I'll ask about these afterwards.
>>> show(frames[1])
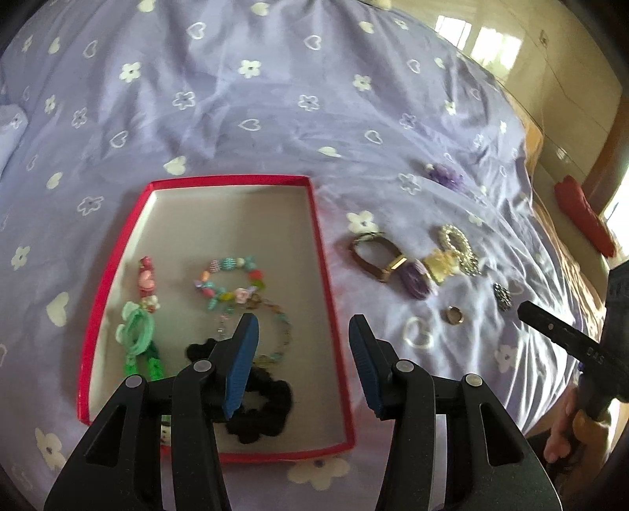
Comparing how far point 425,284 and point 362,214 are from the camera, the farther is point 362,214.
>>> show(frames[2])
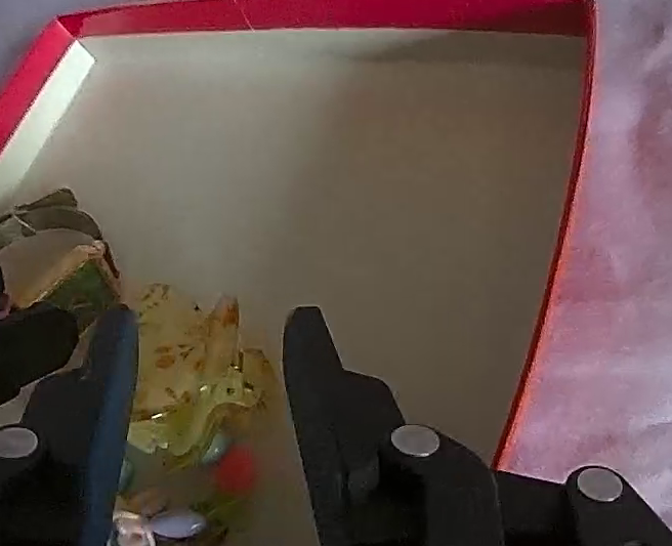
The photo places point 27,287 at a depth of 16.7 centimeters.
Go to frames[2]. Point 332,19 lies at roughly 18.1 centimeters from the camera.
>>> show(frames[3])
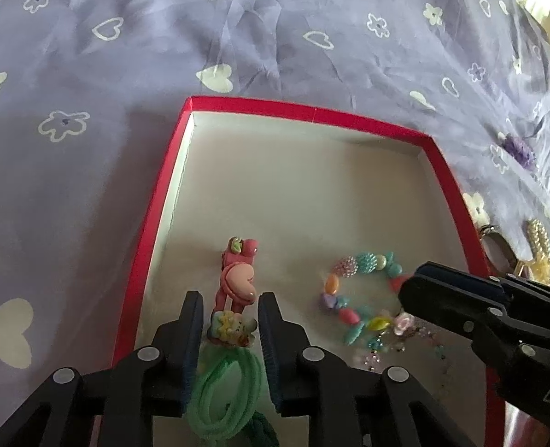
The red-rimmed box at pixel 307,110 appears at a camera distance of 20.8 centimeters.
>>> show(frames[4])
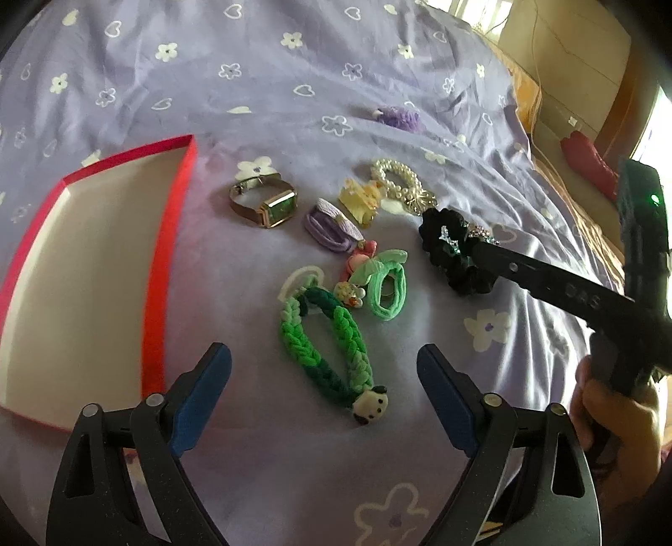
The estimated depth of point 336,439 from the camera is 11.0 centimeters.
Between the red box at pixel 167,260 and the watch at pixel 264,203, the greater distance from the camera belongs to the watch.
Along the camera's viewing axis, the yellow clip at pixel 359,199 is 21.1 centimeters out.
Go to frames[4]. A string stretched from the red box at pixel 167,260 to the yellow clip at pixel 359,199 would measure 15.8 centimeters.
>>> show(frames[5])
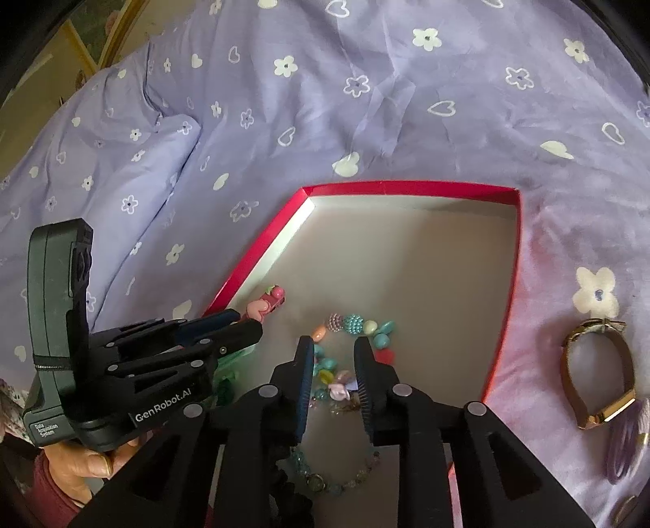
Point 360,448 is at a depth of 10.9 centimeters.
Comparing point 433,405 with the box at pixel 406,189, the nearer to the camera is point 433,405.
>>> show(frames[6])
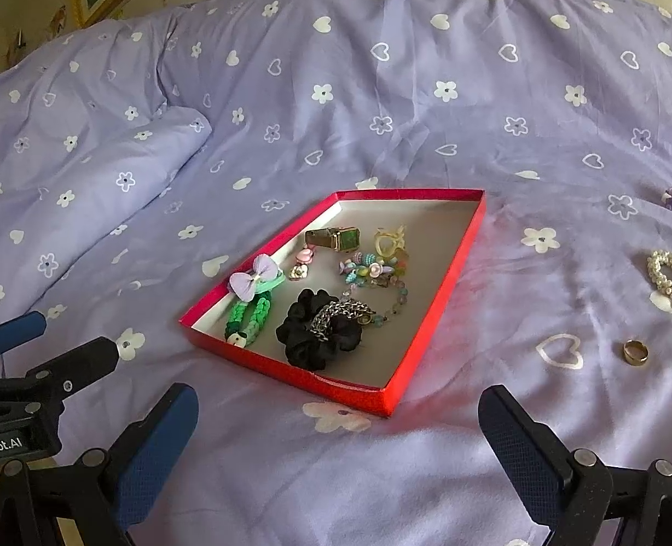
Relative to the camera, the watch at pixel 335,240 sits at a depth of 35.2 centimeters.
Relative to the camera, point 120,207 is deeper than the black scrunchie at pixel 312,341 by 36.3 centimeters.
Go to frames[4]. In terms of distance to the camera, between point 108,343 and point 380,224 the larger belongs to point 380,224.
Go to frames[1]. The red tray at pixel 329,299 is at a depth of 19.5 centimeters.
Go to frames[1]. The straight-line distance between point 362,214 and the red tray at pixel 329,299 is 15.1 centimeters.
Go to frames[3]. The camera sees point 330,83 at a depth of 26.0 centimeters.
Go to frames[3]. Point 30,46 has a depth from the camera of 18.2 centimeters.
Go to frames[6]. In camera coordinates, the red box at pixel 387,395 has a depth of 17.1 centimeters.
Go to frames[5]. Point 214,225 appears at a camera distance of 32.0 centimeters.
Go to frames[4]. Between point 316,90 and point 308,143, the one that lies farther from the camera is point 316,90.
